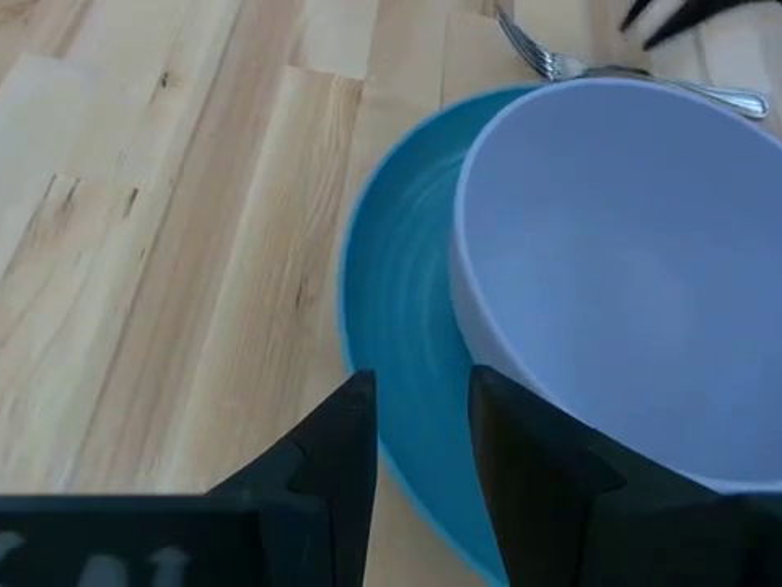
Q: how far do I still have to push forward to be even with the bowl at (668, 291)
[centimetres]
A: 12.3 cm.
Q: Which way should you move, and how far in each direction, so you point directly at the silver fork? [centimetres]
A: Right: 10.3 cm / up: 8.0 cm.
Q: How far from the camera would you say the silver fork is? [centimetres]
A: 32.4 cm.
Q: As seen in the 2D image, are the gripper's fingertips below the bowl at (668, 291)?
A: Yes.
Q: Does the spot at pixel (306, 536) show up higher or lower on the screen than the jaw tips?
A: Lower.
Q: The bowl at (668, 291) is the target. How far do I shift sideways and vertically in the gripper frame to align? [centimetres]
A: Right: 12.1 cm / down: 2.0 cm.
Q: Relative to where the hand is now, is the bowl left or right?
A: Right.
